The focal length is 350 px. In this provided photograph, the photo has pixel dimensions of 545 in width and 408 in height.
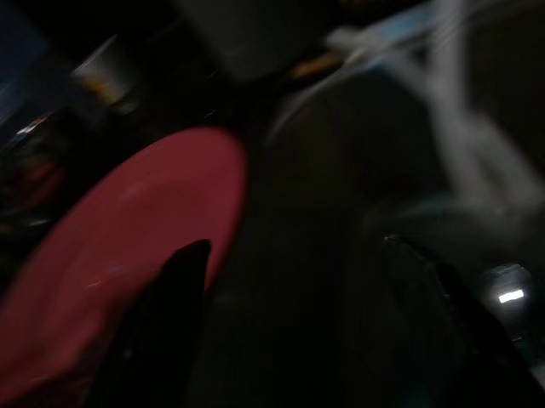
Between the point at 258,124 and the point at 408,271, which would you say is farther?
the point at 258,124

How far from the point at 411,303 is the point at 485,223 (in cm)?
29.7

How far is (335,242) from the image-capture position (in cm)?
37.2

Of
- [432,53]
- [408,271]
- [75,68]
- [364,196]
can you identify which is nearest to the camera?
[408,271]

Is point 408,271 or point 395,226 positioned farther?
point 395,226

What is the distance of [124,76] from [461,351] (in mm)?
527

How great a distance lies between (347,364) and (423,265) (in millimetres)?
260

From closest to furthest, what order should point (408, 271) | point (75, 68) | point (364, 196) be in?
point (408, 271) → point (364, 196) → point (75, 68)

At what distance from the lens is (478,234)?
33.0 cm

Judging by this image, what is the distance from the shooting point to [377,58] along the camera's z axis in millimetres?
287

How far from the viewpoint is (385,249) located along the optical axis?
0.105 meters

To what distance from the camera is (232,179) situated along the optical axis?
195 millimetres

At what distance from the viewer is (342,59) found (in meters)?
0.300

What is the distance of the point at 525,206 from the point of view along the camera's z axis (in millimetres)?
312

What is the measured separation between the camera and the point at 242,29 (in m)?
0.292

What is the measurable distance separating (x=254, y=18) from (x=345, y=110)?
0.366ft

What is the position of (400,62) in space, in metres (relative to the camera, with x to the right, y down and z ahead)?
(0.107, -0.110, 0.280)

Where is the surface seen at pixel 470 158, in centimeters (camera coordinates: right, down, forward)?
(18.1, -3.5, 30.9)

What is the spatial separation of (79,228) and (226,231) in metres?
0.181

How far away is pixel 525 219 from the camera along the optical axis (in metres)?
0.311

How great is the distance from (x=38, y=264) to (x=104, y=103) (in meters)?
0.312

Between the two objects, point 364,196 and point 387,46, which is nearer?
point 387,46

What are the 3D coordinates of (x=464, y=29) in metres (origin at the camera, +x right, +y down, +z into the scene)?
(0.142, -0.123, 0.251)
